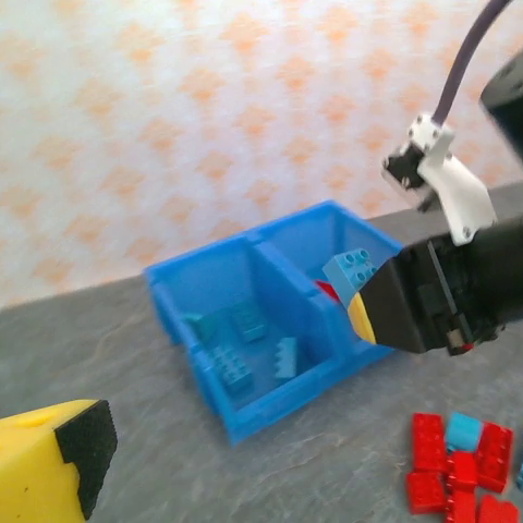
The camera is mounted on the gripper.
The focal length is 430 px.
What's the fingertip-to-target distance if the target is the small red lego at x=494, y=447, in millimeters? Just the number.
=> 420
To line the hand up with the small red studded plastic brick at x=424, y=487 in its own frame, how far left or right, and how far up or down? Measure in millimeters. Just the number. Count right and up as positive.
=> (+100, -302)
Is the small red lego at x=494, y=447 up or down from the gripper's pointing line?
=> down
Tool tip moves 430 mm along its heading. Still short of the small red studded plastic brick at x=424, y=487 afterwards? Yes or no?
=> no
